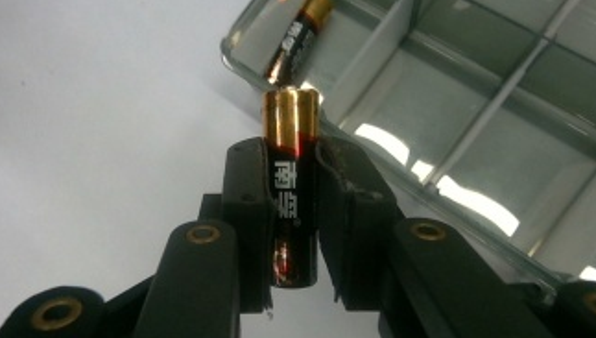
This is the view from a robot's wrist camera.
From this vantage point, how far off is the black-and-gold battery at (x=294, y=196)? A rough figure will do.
Depth: 4 in.

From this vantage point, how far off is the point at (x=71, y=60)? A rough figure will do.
Depth: 9 in.

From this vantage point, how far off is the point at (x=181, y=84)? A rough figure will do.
Depth: 8 in.

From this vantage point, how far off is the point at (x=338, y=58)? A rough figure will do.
Depth: 8 in.

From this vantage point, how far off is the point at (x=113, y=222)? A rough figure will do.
Depth: 8 in.

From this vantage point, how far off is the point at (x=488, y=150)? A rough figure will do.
Depth: 7 in.

